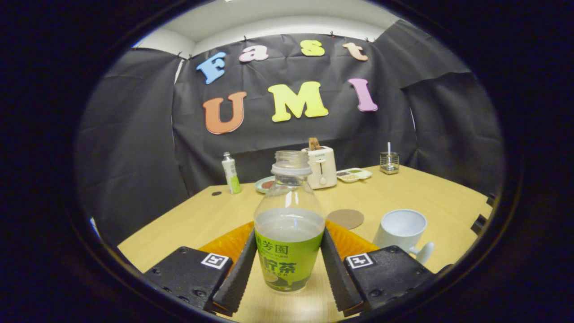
<question>Where along the depth axis is the uncapped bottle located at x=289, y=233, counting from the camera? [mm]</question>
<answer>94 millimetres</answer>
<question>how far is the spot at pixel x=397, y=119 from the uncapped bottle located at x=289, y=233 in real life
[mm]</question>
<answer>1123 millimetres</answer>
<question>depth check: the spot at pixel x=331, y=162 beyond the spot at pixel x=397, y=119? Reply YES or NO.</question>
<answer>NO</answer>
